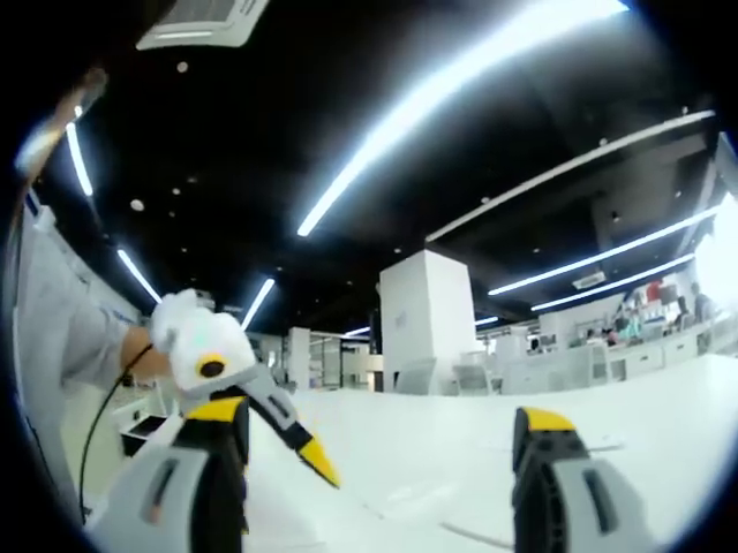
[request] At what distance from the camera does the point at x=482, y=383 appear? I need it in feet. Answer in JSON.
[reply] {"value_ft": 6.6}
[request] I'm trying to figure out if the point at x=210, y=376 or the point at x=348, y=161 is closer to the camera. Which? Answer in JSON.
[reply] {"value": "point at x=210, y=376"}
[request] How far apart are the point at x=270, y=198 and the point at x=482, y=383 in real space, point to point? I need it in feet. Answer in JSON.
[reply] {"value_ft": 9.9}
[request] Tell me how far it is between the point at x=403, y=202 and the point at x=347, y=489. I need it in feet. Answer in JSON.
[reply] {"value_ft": 9.2}
